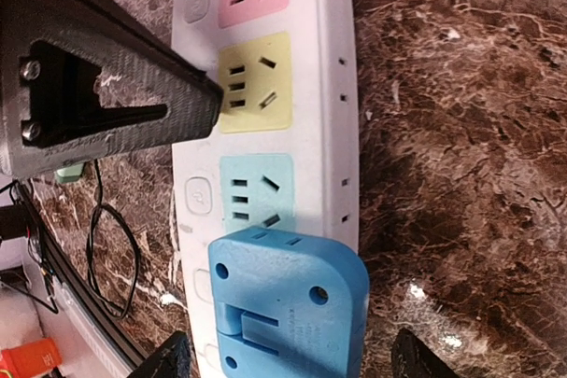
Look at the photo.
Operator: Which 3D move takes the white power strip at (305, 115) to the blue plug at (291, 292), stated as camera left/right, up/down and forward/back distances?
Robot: left: 0.4cm / down: 5.3cm / back: 0.9cm
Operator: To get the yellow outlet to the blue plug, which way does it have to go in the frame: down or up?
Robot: down
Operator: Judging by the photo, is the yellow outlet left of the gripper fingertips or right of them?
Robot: left
